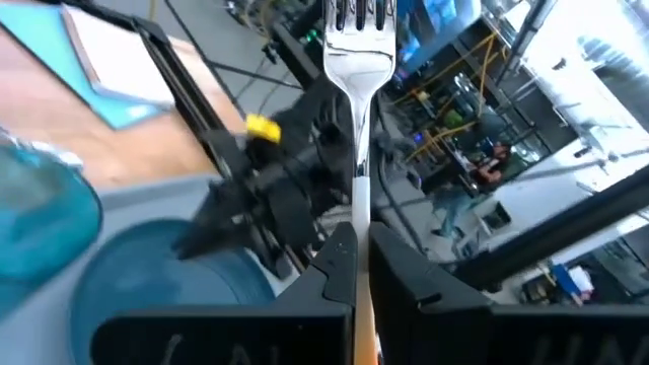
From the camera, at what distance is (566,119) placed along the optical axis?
4.090 meters

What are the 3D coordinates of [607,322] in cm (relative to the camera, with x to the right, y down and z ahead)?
(3.0, 1.5, 3.5)

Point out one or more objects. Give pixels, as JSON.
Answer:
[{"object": "fork", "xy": [359, 61]}]

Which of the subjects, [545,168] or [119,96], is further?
[545,168]

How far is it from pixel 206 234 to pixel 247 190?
0.062 metres

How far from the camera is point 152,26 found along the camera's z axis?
2.230ft

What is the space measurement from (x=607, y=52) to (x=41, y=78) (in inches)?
178.46

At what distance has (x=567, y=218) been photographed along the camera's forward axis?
39.4cm

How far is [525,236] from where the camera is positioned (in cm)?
41.6

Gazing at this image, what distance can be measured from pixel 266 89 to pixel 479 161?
2.843 meters

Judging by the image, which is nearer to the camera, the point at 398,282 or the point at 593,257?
the point at 398,282

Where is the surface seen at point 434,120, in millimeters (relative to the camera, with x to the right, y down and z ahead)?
(1402, -866, 4298)

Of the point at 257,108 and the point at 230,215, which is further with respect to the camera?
the point at 257,108

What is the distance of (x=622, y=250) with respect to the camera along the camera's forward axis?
171.19 inches

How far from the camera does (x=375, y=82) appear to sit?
0.376 feet

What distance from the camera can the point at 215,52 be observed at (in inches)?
115.77

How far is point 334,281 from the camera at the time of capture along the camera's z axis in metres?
0.067

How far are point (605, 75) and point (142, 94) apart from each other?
4.500 meters
